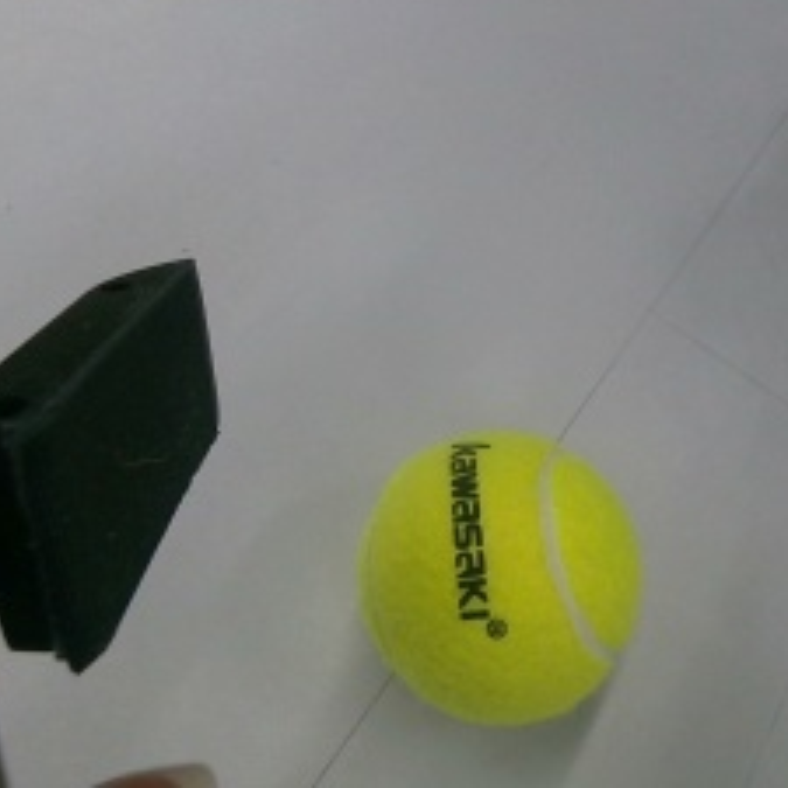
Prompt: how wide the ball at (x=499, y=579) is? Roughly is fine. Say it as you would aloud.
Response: Six centimetres.

